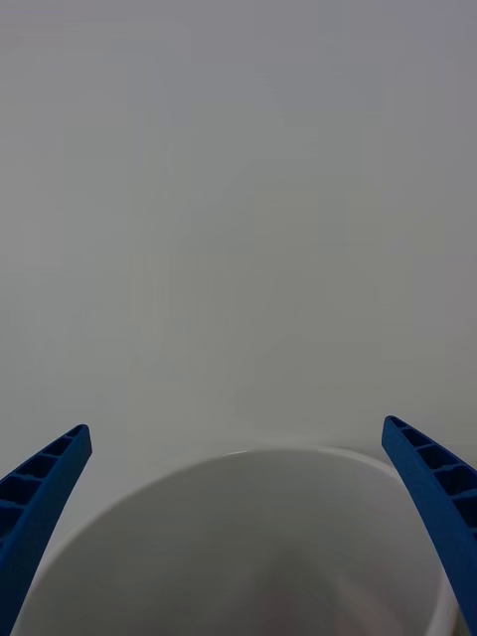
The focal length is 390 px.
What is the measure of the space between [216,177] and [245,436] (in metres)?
0.19

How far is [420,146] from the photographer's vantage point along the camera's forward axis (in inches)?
8.40

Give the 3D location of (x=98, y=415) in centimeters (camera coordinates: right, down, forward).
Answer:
(-13.1, 9.2, 36.9)

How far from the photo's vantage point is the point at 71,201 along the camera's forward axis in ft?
1.09

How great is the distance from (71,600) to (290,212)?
0.842ft

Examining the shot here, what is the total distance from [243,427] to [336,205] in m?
0.17

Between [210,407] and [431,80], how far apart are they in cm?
25.5

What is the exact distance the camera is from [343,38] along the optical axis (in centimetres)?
22.1

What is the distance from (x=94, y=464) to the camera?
1.280 ft

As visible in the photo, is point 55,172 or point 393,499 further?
point 55,172

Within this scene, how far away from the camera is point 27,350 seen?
1.320 feet

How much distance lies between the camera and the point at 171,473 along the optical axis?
0.918 feet

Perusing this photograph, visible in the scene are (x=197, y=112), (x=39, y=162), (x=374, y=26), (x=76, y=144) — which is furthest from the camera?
(x=39, y=162)

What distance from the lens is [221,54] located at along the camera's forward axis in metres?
0.25

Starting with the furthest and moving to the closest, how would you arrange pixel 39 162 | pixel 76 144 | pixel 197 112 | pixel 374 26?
pixel 39 162, pixel 76 144, pixel 197 112, pixel 374 26

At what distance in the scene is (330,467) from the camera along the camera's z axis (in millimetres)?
252

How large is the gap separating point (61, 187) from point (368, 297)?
0.885ft

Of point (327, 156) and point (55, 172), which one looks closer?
point (327, 156)

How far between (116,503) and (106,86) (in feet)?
0.99

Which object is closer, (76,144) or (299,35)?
(299,35)

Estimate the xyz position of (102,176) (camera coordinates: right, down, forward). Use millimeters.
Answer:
(-108, -115, 311)

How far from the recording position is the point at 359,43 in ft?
0.71

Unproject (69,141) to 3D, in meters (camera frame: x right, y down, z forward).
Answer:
(-0.140, -0.148, 0.321)
